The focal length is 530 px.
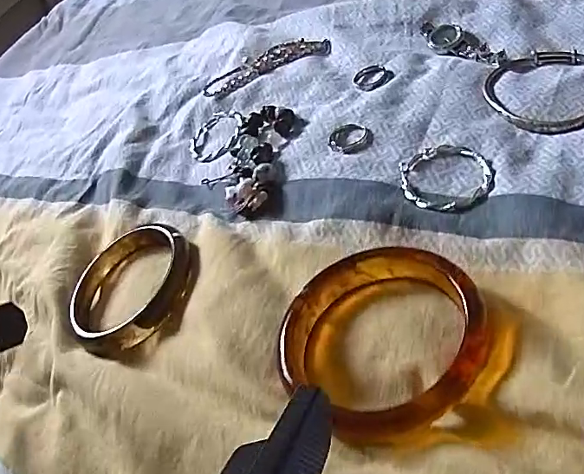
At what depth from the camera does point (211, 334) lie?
21.9cm

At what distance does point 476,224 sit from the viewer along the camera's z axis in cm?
20.3

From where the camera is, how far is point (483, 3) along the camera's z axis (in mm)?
314

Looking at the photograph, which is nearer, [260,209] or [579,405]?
[579,405]

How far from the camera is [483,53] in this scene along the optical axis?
285 millimetres

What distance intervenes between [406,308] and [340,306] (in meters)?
0.027

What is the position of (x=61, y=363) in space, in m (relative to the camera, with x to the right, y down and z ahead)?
(-0.122, 0.060, 0.251)

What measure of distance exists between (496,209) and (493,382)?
3.03 inches

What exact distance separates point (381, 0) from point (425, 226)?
22.5cm

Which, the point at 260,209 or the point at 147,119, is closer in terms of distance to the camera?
the point at 260,209

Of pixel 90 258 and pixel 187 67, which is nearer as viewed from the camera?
pixel 90 258

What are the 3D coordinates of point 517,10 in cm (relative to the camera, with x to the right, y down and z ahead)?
(13.4, -14.7, 29.6)

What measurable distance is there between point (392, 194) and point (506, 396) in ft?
0.349

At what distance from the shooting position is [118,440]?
20.5 centimetres

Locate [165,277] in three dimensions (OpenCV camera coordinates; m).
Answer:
(-0.061, 0.018, 0.250)

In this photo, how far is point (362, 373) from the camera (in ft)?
0.593

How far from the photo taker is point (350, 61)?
0.326 metres

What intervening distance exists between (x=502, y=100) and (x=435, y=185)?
68 mm

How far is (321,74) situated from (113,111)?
20.0 cm

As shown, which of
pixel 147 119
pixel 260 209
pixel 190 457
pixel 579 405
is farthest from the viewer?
pixel 147 119

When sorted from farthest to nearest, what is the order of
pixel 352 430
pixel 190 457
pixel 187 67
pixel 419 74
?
pixel 187 67, pixel 419 74, pixel 190 457, pixel 352 430

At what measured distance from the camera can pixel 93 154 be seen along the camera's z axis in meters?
0.393

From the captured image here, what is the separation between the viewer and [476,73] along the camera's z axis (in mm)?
274
